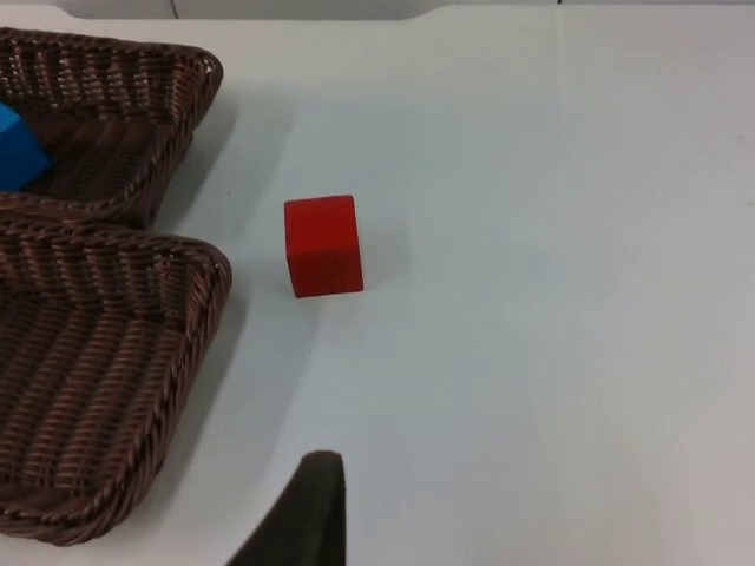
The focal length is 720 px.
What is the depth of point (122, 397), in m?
0.445
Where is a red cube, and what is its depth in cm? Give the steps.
Pixel: (323, 258)
Endpoints: (317, 199), (327, 293)
Apparent size = √((327 − 317)² + (293 − 199)²) = 95 px
Actual size ≈ 6.5 cm
Distance = focal length × actual size ÷ apparent size = 720 × 6.5 ÷ 95 = 49.3 cm
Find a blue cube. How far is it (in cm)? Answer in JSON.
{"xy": [25, 159], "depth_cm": 55.4}
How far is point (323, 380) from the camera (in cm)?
45.5
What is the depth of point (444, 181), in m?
0.563
